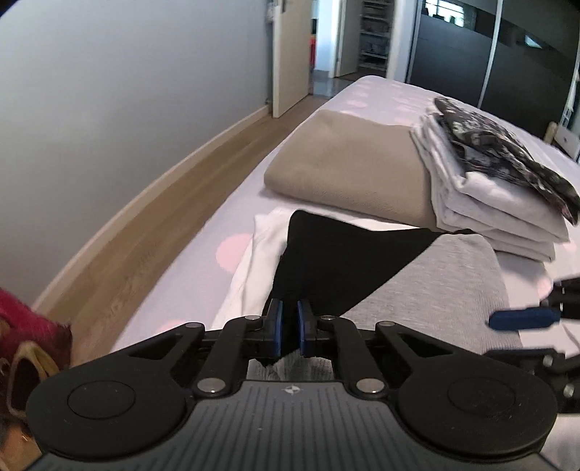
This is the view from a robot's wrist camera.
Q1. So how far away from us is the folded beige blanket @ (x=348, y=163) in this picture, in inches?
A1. 15.2 in

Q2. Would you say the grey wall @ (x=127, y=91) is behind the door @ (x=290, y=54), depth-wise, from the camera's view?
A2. no

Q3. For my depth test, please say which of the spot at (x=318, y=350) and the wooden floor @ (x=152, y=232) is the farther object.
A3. the wooden floor @ (x=152, y=232)

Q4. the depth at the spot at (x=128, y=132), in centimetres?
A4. 87.2 cm

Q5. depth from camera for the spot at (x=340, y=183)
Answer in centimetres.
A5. 36.3 cm

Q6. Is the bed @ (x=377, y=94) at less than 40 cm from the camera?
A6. no

